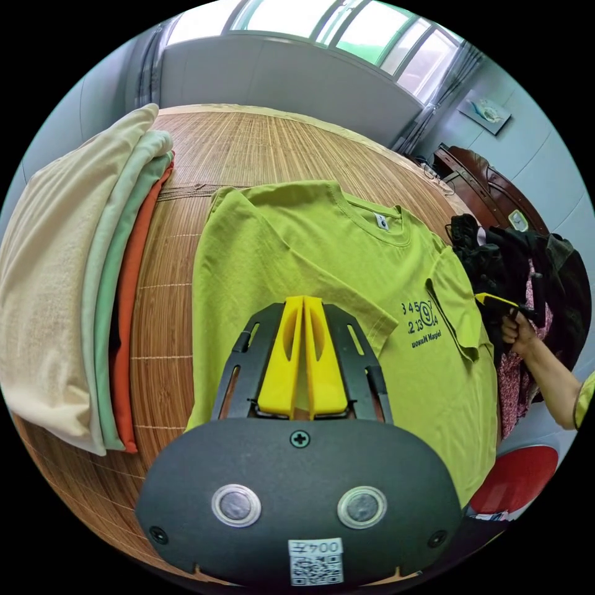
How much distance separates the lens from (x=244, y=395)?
0.063 m

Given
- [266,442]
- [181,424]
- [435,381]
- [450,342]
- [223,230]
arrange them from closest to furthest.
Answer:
[266,442] → [181,424] → [223,230] → [435,381] → [450,342]

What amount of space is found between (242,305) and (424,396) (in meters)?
0.257

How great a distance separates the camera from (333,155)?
397 mm

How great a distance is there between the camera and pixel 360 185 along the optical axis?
34.9cm

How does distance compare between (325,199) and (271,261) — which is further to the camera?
(325,199)

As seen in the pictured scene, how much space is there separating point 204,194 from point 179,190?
4.6 centimetres

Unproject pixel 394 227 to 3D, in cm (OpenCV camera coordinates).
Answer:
(18.9, -15.1, 30.1)

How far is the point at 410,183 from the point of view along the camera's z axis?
1.866 feet

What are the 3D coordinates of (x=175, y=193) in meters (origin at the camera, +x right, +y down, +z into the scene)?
(-0.182, -0.160, 0.186)

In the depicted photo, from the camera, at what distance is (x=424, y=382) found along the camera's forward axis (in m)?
0.193

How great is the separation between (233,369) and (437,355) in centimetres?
29.3

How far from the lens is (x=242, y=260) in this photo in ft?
0.511

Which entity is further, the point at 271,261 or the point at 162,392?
the point at 271,261

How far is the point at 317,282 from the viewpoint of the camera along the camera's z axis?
0.606 ft

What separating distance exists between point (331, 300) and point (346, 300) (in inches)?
0.67

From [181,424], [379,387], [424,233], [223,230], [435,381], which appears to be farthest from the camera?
[424,233]

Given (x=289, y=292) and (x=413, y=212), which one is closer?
(x=289, y=292)

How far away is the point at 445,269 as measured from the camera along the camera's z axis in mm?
323

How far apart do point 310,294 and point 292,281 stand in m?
0.023

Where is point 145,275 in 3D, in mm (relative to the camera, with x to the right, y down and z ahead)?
(-162, -29, 139)

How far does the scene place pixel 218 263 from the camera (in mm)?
147

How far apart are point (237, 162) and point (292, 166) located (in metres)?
0.112
